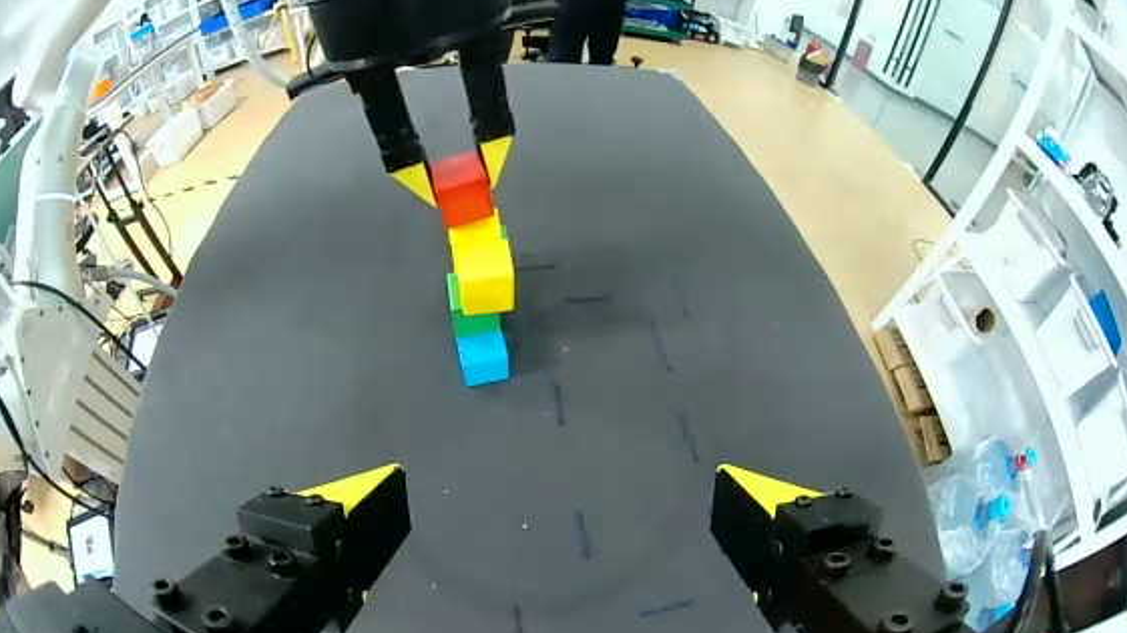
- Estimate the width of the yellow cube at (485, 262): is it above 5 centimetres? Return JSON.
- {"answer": false}
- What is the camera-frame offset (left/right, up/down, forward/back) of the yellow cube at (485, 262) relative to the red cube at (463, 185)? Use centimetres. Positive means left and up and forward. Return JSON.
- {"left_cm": -1.3, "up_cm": -4.4, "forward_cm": 0.5}
